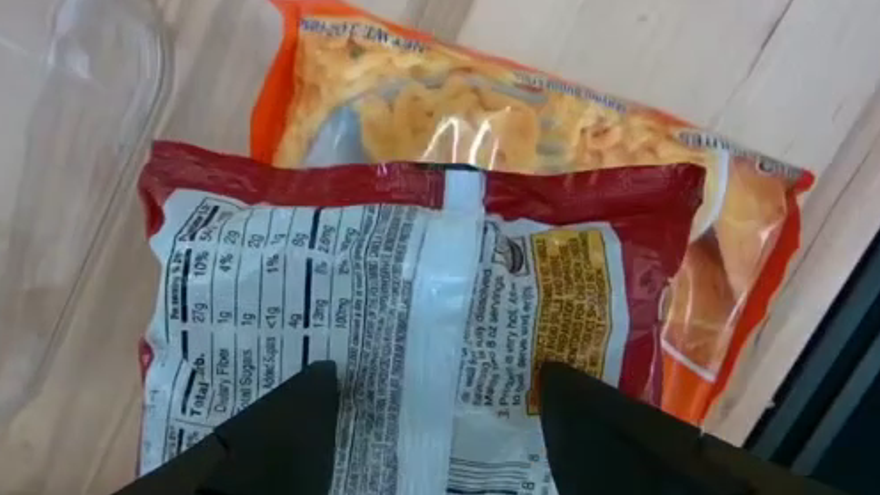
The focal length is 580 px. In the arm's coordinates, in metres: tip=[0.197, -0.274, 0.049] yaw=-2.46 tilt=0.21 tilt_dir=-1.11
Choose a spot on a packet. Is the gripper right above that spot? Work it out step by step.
Packet: pixel (380, 94)
Where the gripper would land: (436, 389)
Error right in the picture ≈ -0.009 m
Error up in the picture ≈ 0.062 m
Picture right, in the arm's axes = (cos(yaw), sin(yaw)) = (cos(-2.46), sin(-2.46)) = (-0.777, -0.630)
Picture up, in the arm's axes = (-sin(yaw), cos(yaw)) = (0.630, -0.777)
Move = error right × picture right + error up × picture up = -0.009 × (-0.777, -0.630) + 0.062 × (0.630, -0.777) = (0.046, -0.043) m
Target = tip + move = (0.197, -0.274) + (0.046, -0.043) = (0.243, -0.317) m
Length of the move = √(0.046² + (-0.043)²) = 0.063 m
Lined up (within 0.02 m)? 0.063 ≥ 0.02, so no
